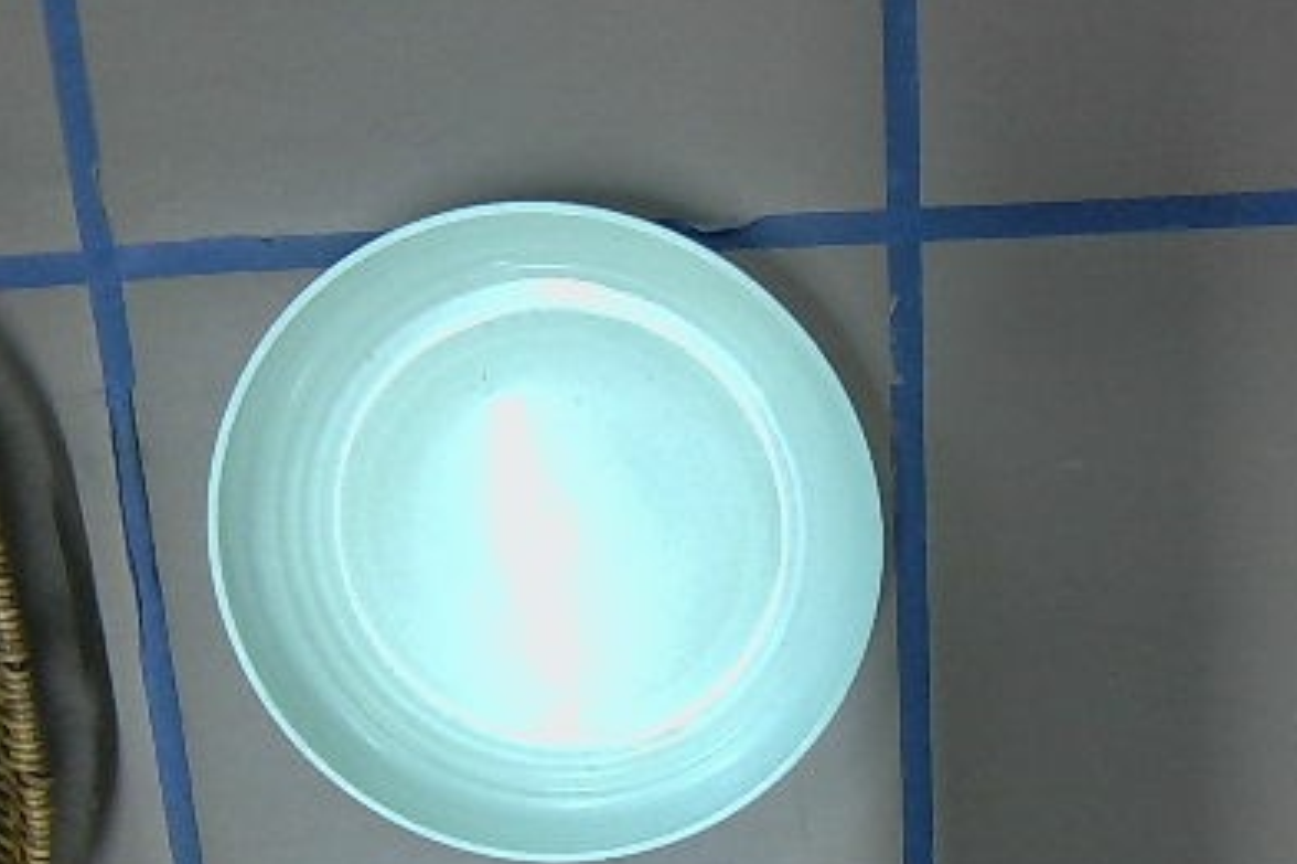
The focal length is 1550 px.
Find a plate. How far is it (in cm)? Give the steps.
Position in the image: (550, 544)
Edge pixels: (210, 531), (881, 531)
Apparent span = 881 − 210 = 671 px
True span ≈ 19.7 cm
Depth = focal length × true span ÷ apparent span = 1550 × 19.7 ÷ 671 = 45.5 cm
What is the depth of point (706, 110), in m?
0.445
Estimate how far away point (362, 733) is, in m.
0.479
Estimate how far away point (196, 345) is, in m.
0.464
